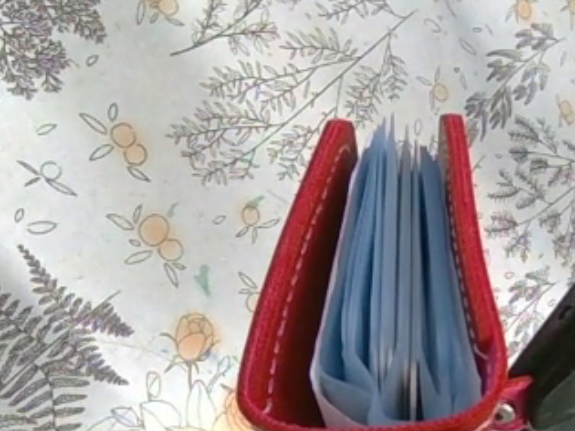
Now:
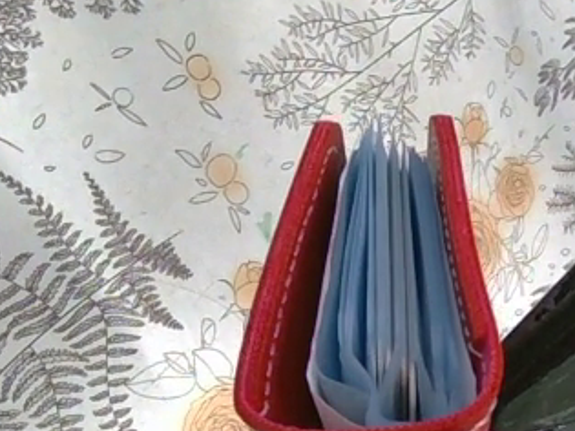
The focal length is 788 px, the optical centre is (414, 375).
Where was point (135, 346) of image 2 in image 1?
[82, 404]
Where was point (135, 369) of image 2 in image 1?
[84, 427]
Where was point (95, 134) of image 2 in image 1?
[26, 208]
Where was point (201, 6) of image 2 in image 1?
[121, 78]
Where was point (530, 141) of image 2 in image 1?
hidden
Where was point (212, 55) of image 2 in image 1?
[136, 123]
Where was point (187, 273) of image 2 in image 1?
[127, 330]
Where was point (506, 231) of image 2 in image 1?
hidden
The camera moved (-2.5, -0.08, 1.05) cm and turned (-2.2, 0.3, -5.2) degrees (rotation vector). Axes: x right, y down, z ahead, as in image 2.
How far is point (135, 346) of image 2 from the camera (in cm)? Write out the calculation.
Same point in image 1: (82, 404)
Lens distortion: small
Without the rotation = (82, 404) rotated by (2.2, -0.3, 5.2) degrees = (77, 343)
Shift in x = 77 - 135 = -58 px
Pixels from centre = 77 - 414 = -337 px
Depth = (focal length × move right - pixels from centre × move ahead) / shift = (788 × (-2.5) - (-337) × 1.05) / (-58) = (-1970 - (-353.85)) / (-58) = -1616.15 / (-58) = 27.9 cm
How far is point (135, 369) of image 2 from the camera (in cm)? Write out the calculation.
Same point in image 1: (84, 427)
Lens distortion: small
Without the rotation = (84, 427) rotated by (2.2, -0.3, 5.2) degrees = (78, 366)
Shift in x = 78 - 135 = -57 px
Pixels from centre = 78 - 414 = -336 px
Depth = (focal length × move right - pixels from centre × move ahead) / shift = (788 × (-2.5) - (-336) × 1.05) / (-57) = (-1970 - (-352.8)) / (-57) = -1617.2 / (-57) = 28.4 cm
